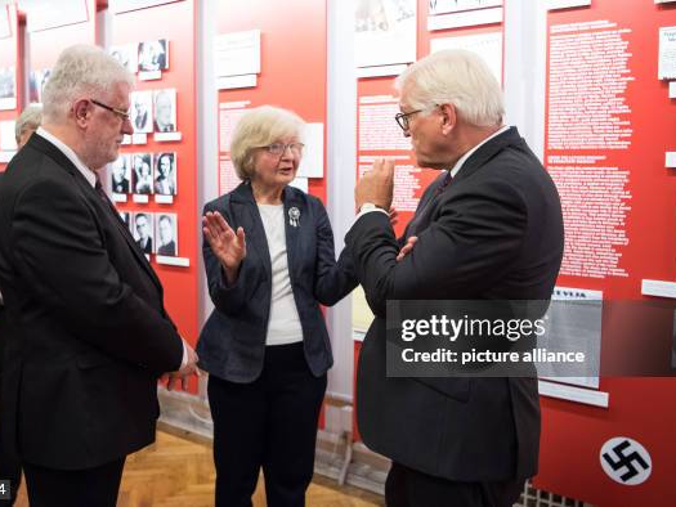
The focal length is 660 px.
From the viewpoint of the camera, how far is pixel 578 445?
2871mm

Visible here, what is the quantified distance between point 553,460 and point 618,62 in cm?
170

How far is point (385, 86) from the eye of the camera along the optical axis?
336 centimetres

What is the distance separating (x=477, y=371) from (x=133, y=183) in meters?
3.65

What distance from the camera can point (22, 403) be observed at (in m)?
1.73

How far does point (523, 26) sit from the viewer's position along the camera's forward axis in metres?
2.93

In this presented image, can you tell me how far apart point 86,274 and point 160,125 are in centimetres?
305

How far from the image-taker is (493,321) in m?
1.58

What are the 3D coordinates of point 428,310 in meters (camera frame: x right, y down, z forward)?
(0.22, 0.14, 1.61)

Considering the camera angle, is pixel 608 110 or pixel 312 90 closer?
pixel 608 110

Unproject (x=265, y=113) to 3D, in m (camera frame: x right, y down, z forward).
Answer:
(-0.29, -0.55, 2.60)

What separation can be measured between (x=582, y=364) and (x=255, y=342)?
54.9 inches

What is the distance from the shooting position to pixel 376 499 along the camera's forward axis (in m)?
3.51

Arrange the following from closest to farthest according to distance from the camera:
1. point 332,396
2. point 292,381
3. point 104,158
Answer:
point 104,158
point 292,381
point 332,396

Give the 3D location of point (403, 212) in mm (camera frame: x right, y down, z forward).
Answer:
(334, -207, 3383)

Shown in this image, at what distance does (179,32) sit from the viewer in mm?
4299

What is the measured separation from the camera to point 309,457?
2.59m

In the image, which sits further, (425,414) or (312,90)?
(312,90)

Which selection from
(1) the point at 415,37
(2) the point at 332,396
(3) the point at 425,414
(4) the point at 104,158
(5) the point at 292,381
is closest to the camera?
(3) the point at 425,414

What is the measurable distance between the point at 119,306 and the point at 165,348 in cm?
21

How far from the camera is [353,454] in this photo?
3755 mm

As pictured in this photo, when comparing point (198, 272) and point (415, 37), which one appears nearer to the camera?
point (415, 37)

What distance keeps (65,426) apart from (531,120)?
7.41ft
